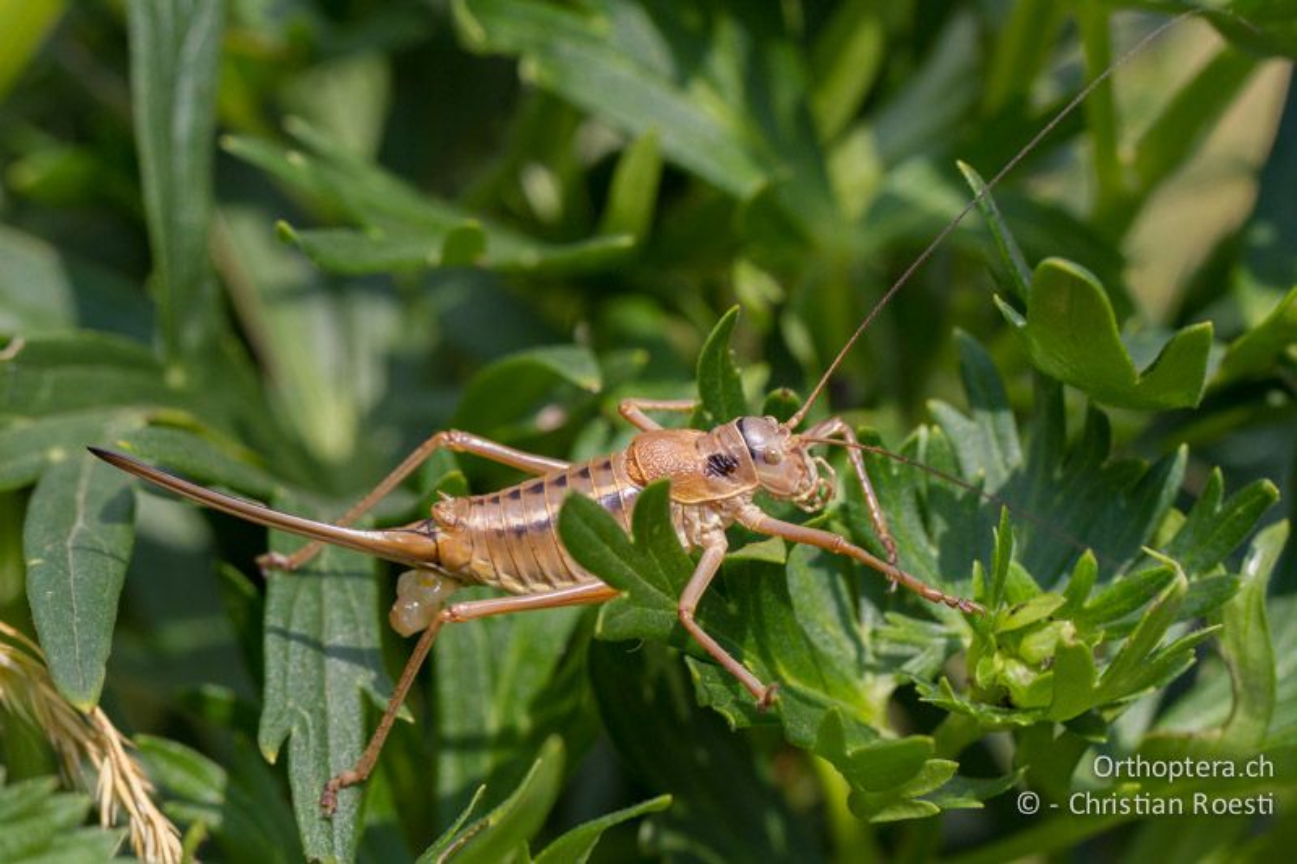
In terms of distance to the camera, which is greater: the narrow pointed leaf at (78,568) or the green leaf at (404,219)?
the green leaf
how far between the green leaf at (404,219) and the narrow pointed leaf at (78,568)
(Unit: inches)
about 1.6 inches
